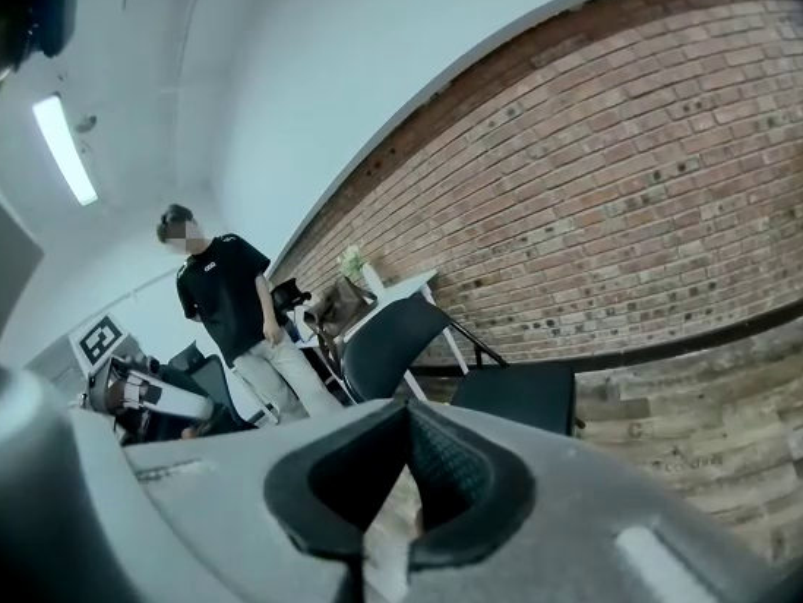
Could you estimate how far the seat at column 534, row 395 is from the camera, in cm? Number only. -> 53.6
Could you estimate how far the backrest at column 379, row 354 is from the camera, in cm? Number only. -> 59.4
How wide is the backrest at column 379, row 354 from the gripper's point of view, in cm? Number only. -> 17.6
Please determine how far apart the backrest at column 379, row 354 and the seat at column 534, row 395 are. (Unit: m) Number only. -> 0.451
